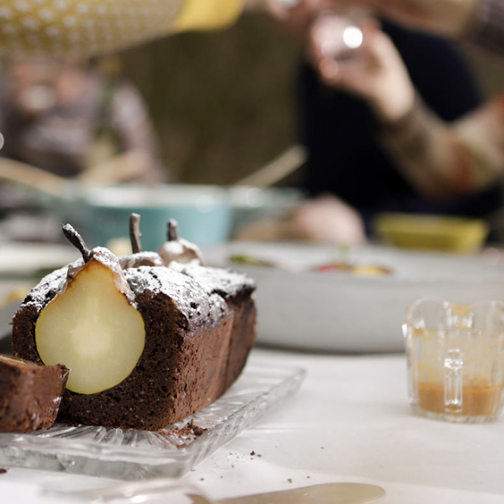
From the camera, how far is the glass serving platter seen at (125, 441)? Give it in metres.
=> Approx. 0.778 m
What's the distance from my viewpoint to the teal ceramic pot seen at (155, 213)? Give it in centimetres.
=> Approx. 142.1 cm
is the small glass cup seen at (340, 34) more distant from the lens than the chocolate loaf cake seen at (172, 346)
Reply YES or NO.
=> YES
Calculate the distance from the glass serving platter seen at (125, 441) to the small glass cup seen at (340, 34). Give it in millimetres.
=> Approx. 1049 mm
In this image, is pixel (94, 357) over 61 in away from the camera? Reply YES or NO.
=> NO
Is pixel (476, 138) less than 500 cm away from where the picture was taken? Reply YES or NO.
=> YES
